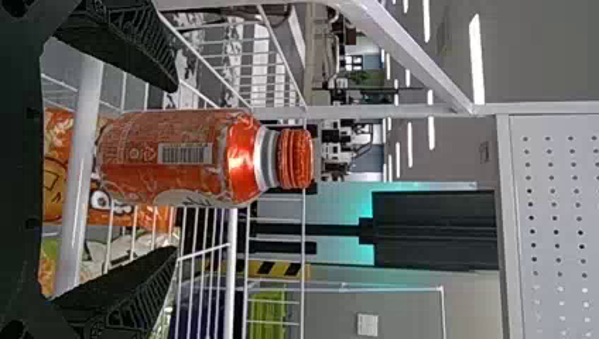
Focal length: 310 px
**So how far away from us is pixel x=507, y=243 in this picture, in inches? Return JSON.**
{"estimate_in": 14.2}

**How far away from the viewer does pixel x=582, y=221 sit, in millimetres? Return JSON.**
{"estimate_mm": 353}

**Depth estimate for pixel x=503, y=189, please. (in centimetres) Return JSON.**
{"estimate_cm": 37.0}

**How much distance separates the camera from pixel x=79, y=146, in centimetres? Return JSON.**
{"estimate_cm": 17.8}

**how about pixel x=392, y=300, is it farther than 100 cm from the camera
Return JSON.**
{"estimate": true}

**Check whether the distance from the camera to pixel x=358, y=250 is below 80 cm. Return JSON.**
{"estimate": false}

